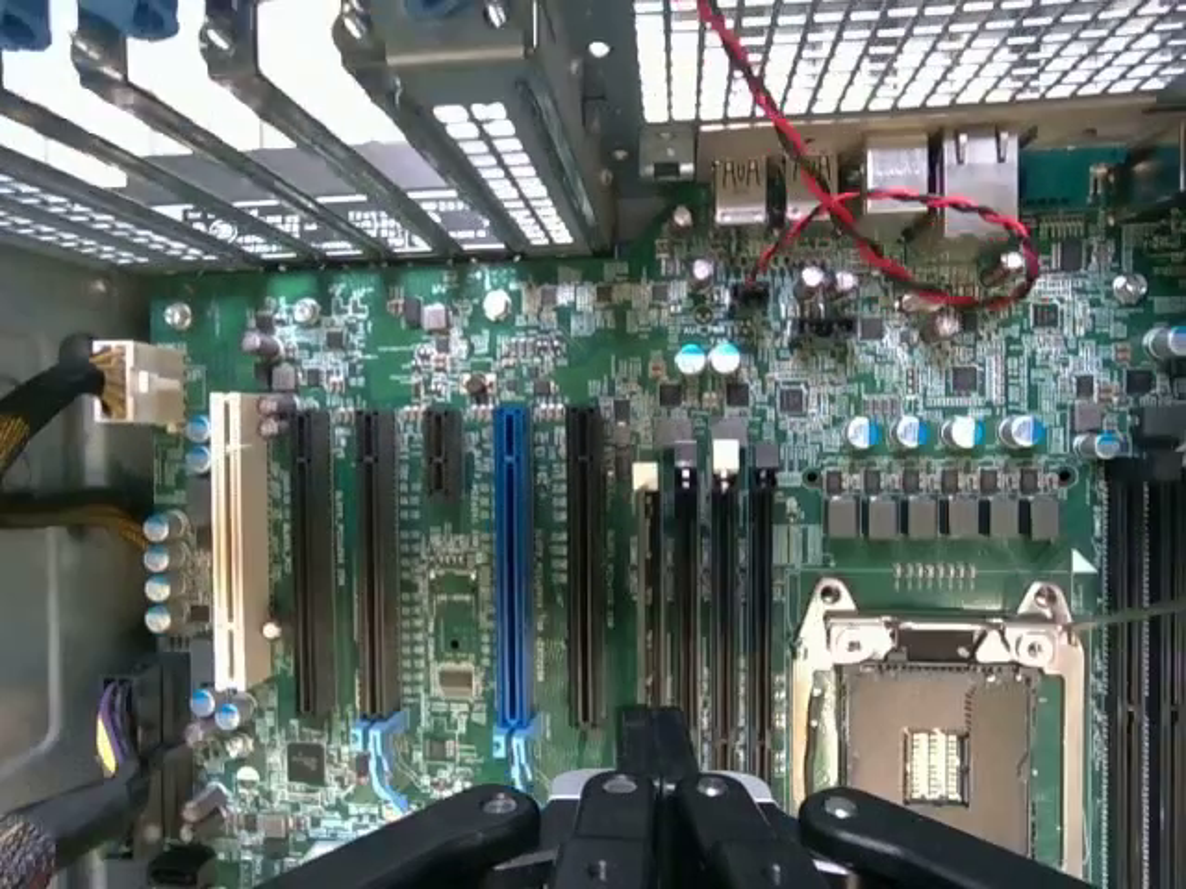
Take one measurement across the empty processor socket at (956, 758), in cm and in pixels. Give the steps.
True size ≈ 4.9 cm
Endpoints: (844, 757), (1028, 759)
Size in the image = sqrt((1028 - 844)^2 + (759 - 757)^2) = 184 px
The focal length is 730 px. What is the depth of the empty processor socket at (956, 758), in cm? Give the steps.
Distance = focal length * true size / size in the image = 730 * 4.9 / 184 = 19.4 cm
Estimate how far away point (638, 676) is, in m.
0.21
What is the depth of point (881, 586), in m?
0.20
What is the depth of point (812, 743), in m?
0.20
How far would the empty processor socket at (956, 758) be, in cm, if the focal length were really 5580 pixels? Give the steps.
Distance = focal length * true size / size in the image = 5580 * 4.9 / 184 = 148.6 cm
